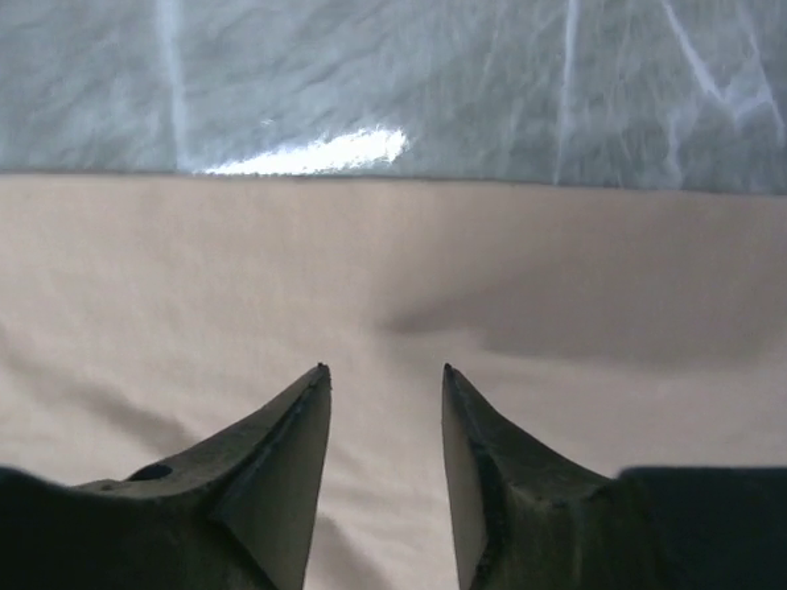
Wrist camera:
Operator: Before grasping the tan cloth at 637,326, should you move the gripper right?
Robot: yep
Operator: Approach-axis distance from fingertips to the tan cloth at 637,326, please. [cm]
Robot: roughly 0.9 centimeters
